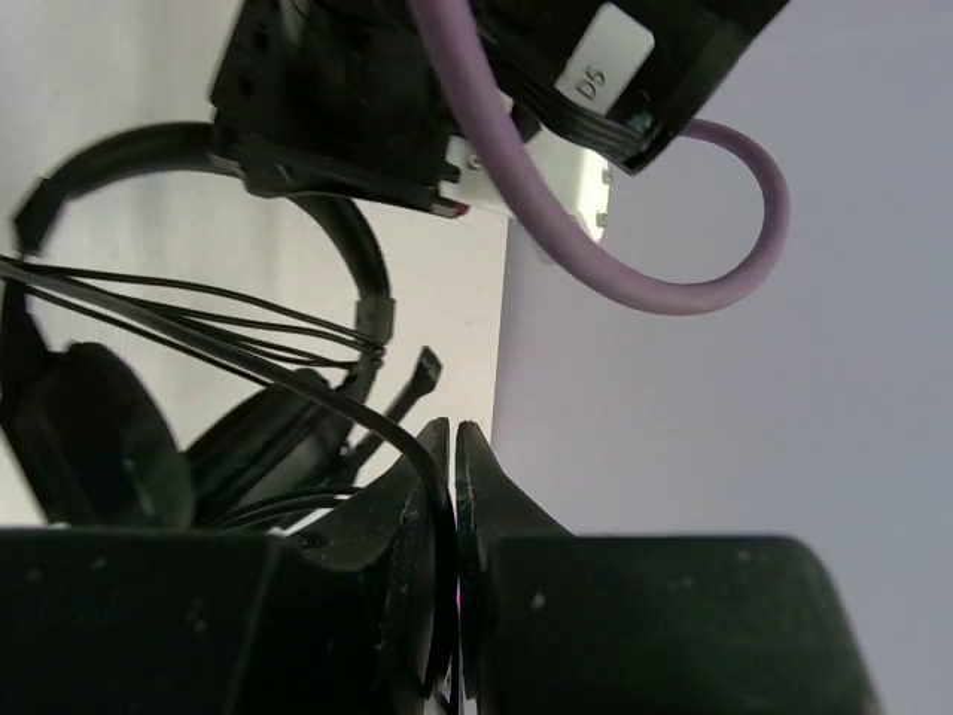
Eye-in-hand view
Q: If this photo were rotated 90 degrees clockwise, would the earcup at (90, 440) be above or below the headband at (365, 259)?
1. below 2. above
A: 2
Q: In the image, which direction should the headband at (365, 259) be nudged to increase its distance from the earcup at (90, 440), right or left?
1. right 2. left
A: 1
